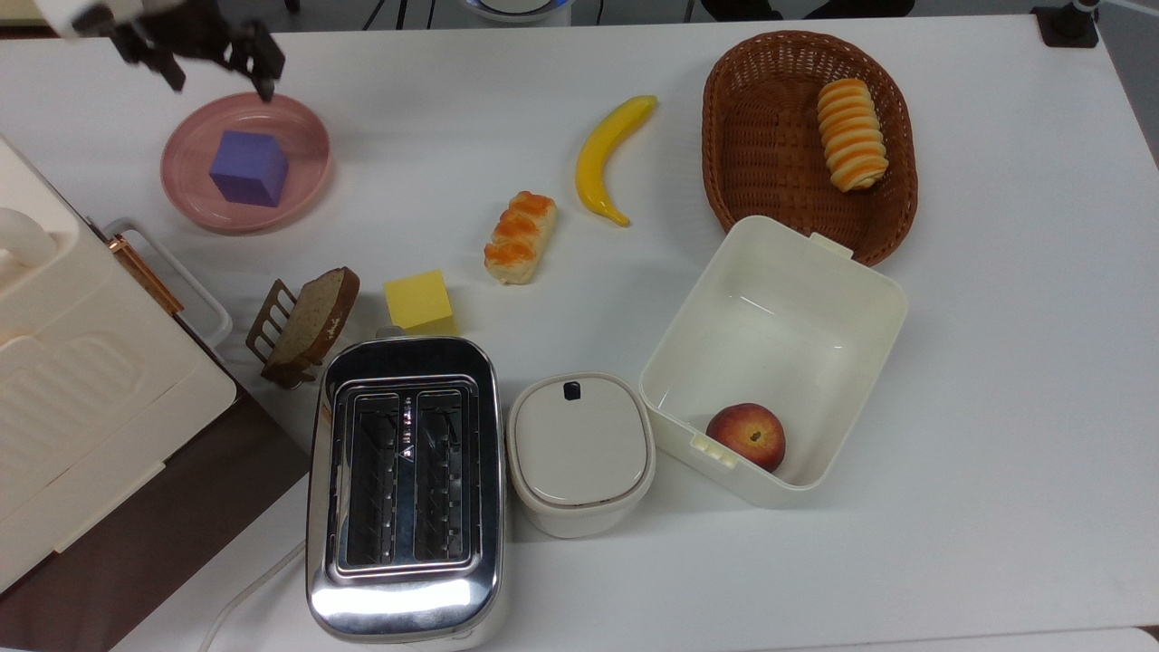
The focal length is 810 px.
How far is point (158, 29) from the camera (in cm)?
67.8
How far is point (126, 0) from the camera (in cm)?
62.8
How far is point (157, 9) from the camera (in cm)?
66.2
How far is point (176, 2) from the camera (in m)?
0.67
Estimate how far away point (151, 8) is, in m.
0.66
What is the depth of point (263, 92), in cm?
80.6
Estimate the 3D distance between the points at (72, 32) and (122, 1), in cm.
4.5
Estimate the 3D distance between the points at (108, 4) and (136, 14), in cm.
3.7
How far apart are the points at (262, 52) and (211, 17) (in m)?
0.05
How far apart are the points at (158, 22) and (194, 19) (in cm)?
2.8
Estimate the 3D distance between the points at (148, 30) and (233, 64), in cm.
8.4
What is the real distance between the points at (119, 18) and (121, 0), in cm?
11.7
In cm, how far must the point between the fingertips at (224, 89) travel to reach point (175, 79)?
4.5
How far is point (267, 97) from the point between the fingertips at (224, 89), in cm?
5.0
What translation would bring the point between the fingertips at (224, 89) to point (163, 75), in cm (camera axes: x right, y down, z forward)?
-4.5, -0.4, -3.2
